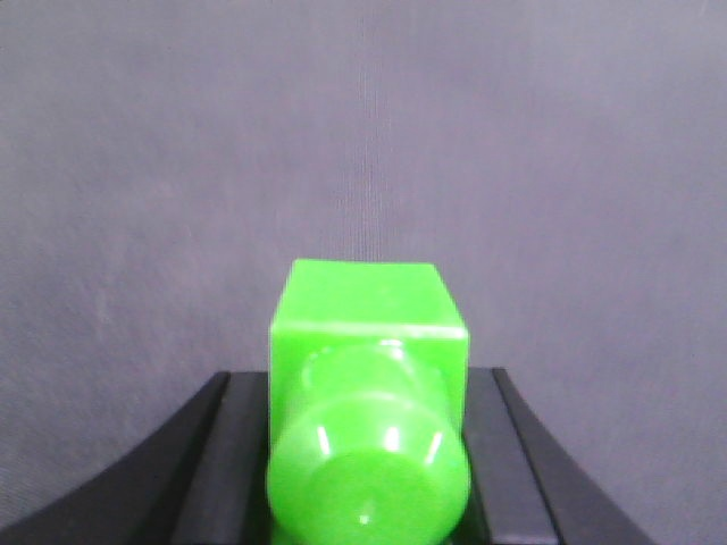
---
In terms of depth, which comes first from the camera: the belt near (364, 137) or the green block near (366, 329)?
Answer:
the green block
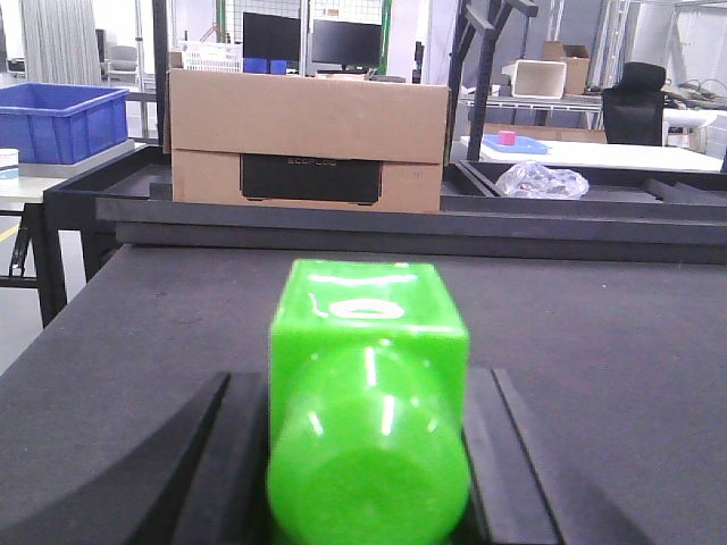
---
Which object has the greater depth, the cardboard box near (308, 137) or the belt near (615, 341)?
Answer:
the cardboard box
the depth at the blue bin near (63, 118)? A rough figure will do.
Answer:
1.41 meters
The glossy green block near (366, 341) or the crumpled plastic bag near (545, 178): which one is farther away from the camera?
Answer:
the crumpled plastic bag
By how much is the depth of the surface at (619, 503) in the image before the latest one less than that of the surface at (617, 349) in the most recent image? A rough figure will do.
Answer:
0.46 meters
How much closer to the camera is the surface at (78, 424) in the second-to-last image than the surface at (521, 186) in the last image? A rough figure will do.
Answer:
1.48 meters
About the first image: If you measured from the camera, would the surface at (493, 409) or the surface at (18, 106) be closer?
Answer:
the surface at (493, 409)
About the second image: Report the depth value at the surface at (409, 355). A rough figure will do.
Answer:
0.09 meters
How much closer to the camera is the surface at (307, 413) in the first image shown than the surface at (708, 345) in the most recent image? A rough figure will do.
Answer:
0.66 meters
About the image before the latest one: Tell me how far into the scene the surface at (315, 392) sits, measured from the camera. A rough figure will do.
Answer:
0.08 meters
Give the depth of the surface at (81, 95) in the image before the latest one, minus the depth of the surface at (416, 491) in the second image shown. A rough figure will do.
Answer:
0.31 meters
